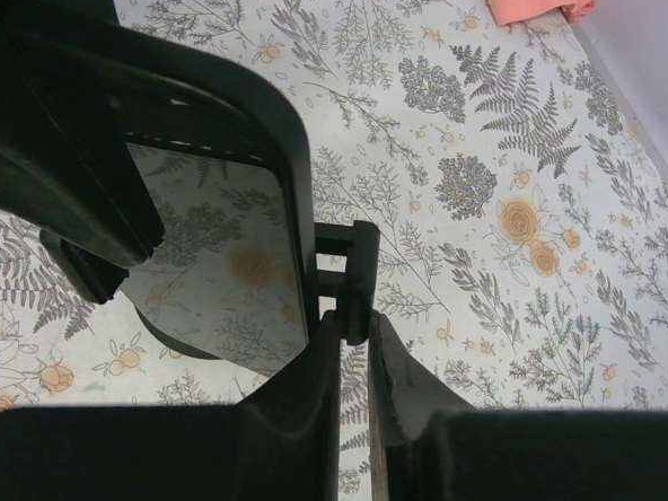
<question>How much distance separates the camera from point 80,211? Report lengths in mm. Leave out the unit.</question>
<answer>94</answer>
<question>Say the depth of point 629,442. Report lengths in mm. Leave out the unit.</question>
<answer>31</answer>
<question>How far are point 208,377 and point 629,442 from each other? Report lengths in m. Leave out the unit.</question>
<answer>0.338</answer>
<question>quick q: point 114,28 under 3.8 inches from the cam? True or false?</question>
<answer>true</answer>
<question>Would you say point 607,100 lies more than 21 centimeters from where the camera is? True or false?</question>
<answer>true</answer>
